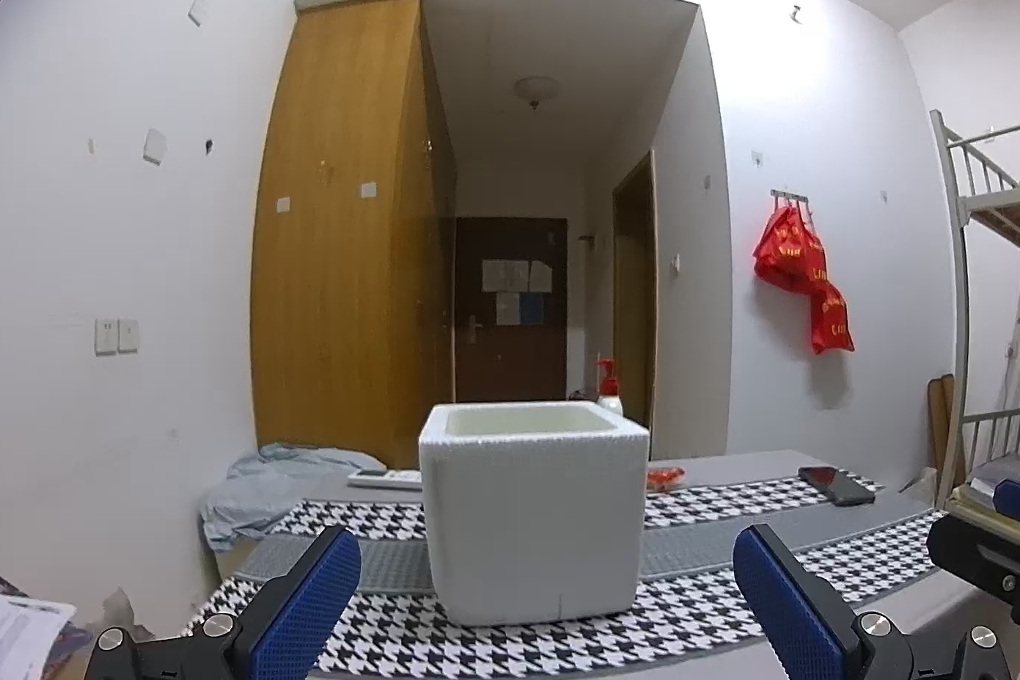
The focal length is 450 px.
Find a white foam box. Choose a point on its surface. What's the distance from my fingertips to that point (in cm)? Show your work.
Where the fingertips would meet: at (544, 514), depth ≈ 13.1 cm
White foam box: at (531, 489), depth ≈ 32.8 cm
Forward = object depth - fingertip depth = 32.8 - 13.1 = 19.7 cm
Right of the fingertips ≈ -1.0 cm
Down from the fingertips ≈ 3.4 cm
Straight-line distance = √(forward² + right² + down²) = √(19.7² + (-1.0)² + 3.4²) = 20.0 cm
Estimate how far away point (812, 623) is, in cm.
6.9
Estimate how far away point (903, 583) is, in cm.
32.9
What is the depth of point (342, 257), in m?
1.50
